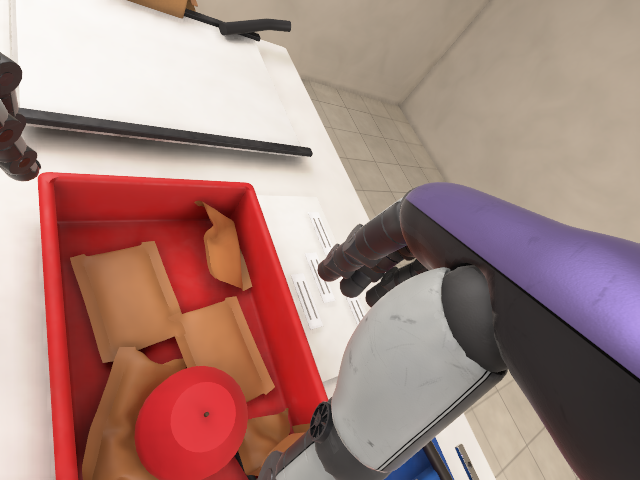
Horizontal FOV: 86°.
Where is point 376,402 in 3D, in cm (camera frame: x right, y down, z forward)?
(2.1, 6.1, 13.1)

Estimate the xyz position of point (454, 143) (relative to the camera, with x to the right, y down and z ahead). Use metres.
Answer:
(1.226, -0.879, 3.145)

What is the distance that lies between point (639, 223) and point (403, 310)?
2877mm

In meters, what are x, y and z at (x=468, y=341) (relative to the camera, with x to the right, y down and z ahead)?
(0.050, 0.034, 0.116)

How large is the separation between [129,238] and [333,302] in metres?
0.444

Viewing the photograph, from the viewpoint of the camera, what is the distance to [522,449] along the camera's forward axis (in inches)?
76.32

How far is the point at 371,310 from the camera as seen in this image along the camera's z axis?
0.471 feet

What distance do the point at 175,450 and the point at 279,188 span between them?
651 millimetres

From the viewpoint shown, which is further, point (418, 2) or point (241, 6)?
point (418, 2)

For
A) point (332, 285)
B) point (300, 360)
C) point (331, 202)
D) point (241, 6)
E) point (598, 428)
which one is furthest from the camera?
point (241, 6)

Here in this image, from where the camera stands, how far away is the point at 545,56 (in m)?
2.547

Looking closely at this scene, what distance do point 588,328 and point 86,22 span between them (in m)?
1.096

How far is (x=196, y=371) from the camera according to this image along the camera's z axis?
1.521 feet

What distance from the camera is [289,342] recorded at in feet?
1.940

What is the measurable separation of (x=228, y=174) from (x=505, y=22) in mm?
2995

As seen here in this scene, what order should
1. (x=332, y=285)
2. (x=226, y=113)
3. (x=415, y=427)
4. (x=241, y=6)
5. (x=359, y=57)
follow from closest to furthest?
1. (x=415, y=427)
2. (x=332, y=285)
3. (x=226, y=113)
4. (x=241, y=6)
5. (x=359, y=57)

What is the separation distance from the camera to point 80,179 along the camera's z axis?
1.696ft

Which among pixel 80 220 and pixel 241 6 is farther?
pixel 241 6

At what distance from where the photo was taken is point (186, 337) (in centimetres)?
57.4

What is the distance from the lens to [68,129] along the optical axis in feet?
2.180

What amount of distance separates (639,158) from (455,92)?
4.831ft

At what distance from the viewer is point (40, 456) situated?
437 mm
